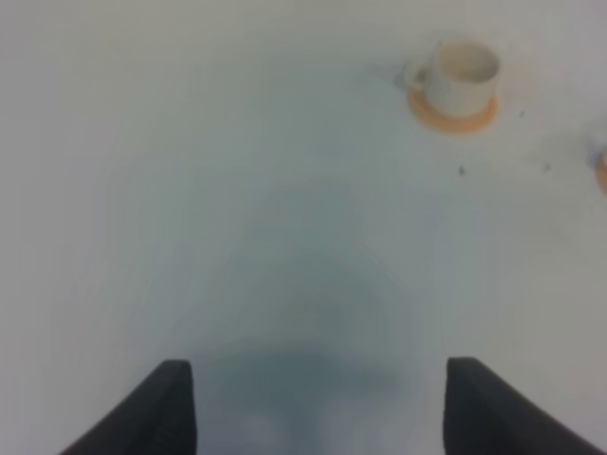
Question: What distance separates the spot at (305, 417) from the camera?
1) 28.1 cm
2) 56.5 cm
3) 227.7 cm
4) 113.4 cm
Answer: 1) 28.1 cm

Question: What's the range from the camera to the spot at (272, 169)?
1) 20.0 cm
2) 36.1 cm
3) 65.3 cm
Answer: 2) 36.1 cm

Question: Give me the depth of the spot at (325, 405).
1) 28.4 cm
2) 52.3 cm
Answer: 1) 28.4 cm

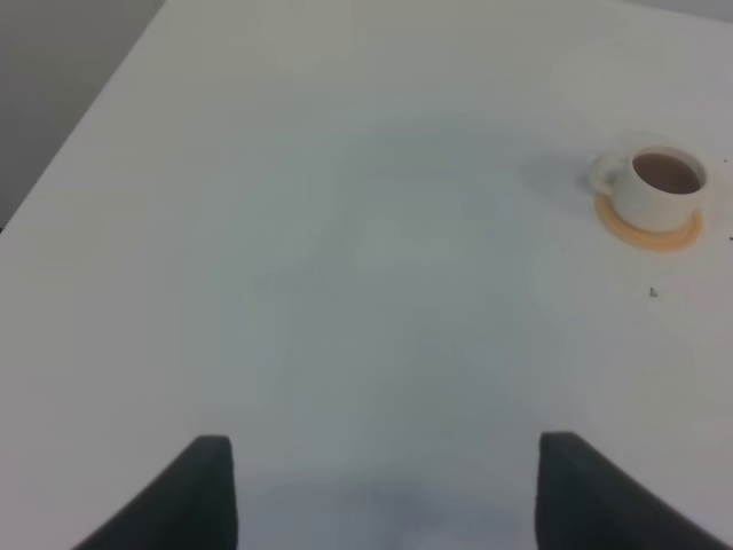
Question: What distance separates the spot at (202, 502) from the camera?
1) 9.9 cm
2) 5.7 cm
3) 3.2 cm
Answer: 1) 9.9 cm

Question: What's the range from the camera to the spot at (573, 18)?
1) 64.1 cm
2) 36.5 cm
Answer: 1) 64.1 cm

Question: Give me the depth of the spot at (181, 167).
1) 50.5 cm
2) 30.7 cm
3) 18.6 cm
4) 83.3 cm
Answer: 1) 50.5 cm

